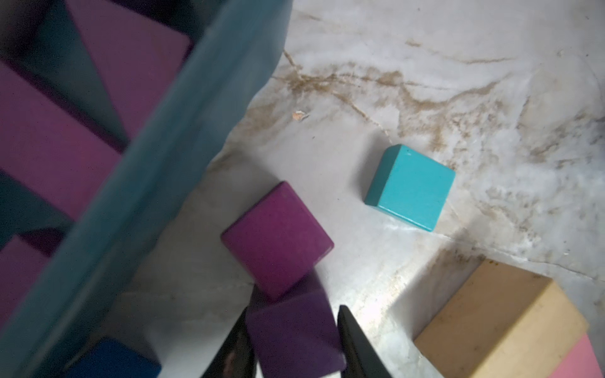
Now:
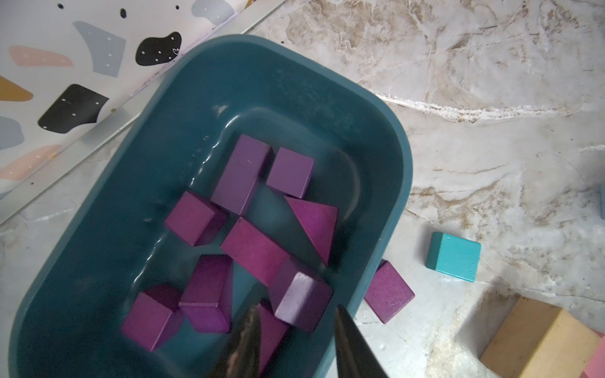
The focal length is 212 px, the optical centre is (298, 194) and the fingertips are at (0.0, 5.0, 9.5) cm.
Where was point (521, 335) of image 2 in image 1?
[482, 315]
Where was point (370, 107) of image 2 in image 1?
out of view
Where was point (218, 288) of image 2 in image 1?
out of view
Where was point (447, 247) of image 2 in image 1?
[403, 169]
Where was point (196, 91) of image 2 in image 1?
out of view
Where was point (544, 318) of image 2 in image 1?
[522, 292]
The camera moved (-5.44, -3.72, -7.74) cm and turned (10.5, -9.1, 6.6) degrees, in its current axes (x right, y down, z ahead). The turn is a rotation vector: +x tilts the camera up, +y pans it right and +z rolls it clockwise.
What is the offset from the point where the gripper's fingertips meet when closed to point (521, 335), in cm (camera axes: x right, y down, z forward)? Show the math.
Match in image 1: (482, 315)
Lens distortion: small
With the camera's turn undone = (482, 315) rotated by (-10.5, 9.1, -6.6) degrees = (608, 372)
Disparity in x = 608 - 521 = 87 px
Pixels from centre = 608 - 298 = 310 px
Depth = (focal length × move right - pixels from centre × move ahead) / disparity = (212 × (-5.44) - 310 × (-7.74)) / 87 = (-1153.28 - (-2399.4)) / 87 = 1246.12 / 87 = 14.3 cm
Right of the camera ≈ 15.1 cm
Down from the camera ≈ 8.8 cm
From the fingertips = (right, down, depth) - fingertips = (15.1, 8.8, 14.3) - (0.0, 5.0, 9.5) = (15.1, 3.8, 4.8) cm
Would the fingertips close on that exact spot? no
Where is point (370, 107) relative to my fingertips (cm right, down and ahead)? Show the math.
Match in image 1: out of view, so can't triangulate
Estimated depth ≈ 12.5 cm
Right of the camera ≈ 4.2 cm
Down from the camera ≈ -4.8 cm
From the fingertips = (right, down, depth) - fingertips = (4.2, -4.8, 12.5) - (0.0, 5.0, 9.5) = (4.2, -9.8, 3.0) cm
Would the fingertips close on that exact spot? no
